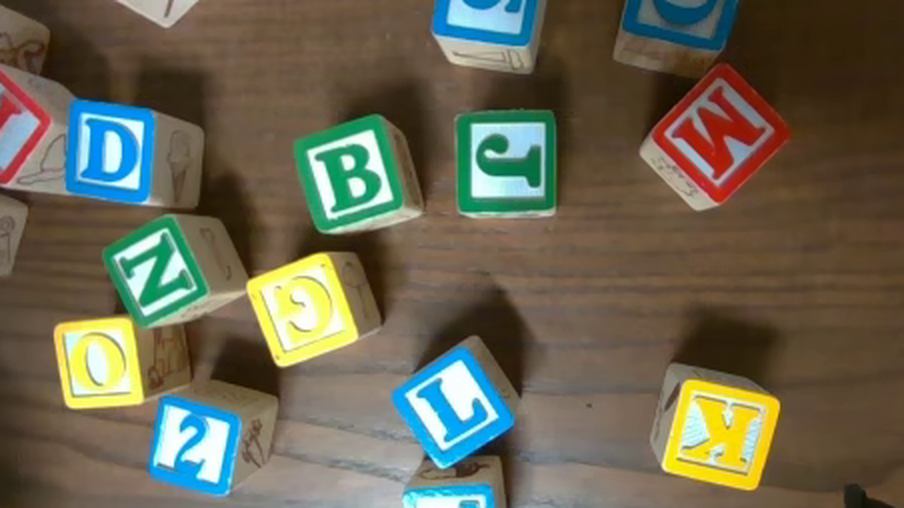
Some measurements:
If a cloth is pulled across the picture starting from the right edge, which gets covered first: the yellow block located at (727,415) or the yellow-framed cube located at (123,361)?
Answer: the yellow block
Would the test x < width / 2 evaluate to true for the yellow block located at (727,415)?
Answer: no
